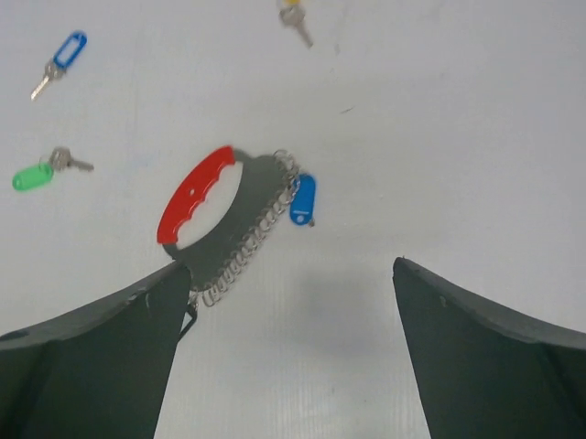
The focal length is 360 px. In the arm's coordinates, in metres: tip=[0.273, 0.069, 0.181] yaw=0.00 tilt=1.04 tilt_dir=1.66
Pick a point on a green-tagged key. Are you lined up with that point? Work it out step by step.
Green-tagged key: at (35, 176)
Where the gripper would land, going straight down: (321, 273)
Gap right in the image ~ -0.301 m
Gap up in the image ~ 0.102 m
Image right, in the arm's axes = (cos(yaw), sin(yaw)) = (cos(0.00), sin(0.00)) = (1.000, 0.000)
Image up, in the arm's axes = (-sin(yaw), cos(yaw)) = (0.000, 1.000)
Move = gap right * image right + gap up * image up = -0.301 * (1.000, 0.000) + 0.102 * (0.000, 1.000) = (-0.301, 0.102) m
New position = tip + move = (0.273, 0.069) + (-0.301, 0.102) = (-0.028, 0.171) m
Length of the move = sqrt((-0.301)**2 + 0.102**2) = 0.318 m
Lined up (within 0.02 m)? 0.318 >= 0.02, so no
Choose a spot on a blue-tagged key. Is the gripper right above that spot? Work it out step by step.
Blue-tagged key: at (74, 45)
Where the gripper would land, going straight down: (321, 273)
Gap right in the image ~ -0.273 m
Gap up in the image ~ 0.253 m
Image right, in the arm's axes = (cos(yaw), sin(yaw)) = (cos(0.00), sin(0.00)) = (1.000, 0.000)
Image up, in the arm's axes = (-sin(yaw), cos(yaw)) = (0.000, 1.000)
Move = gap right * image right + gap up * image up = -0.273 * (1.000, 0.000) + 0.253 * (0.000, 1.000) = (-0.273, 0.253) m
New position = tip + move = (0.273, 0.069) + (-0.273, 0.253) = (0.000, 0.322) m
Length of the move = sqrt((-0.273)**2 + 0.253**2) = 0.372 m
Lined up (within 0.02 m)? 0.372 >= 0.02, so no
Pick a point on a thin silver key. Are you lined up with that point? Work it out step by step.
Thin silver key: at (53, 72)
Where the gripper would land, going straight down: (321, 273)
Gap right in the image ~ -0.298 m
Gap up in the image ~ 0.223 m
Image right, in the arm's axes = (cos(yaw), sin(yaw)) = (cos(0.00), sin(0.00)) = (1.000, 0.000)
Image up, in the arm's axes = (-sin(yaw), cos(yaw)) = (0.000, 1.000)
Move = gap right * image right + gap up * image up = -0.298 * (1.000, 0.000) + 0.223 * (0.000, 1.000) = (-0.298, 0.223) m
New position = tip + move = (0.273, 0.069) + (-0.298, 0.223) = (-0.025, 0.292) m
Length of the move = sqrt((-0.298)**2 + 0.223**2) = 0.372 m
Lined up (within 0.02 m)? 0.372 >= 0.02, so no
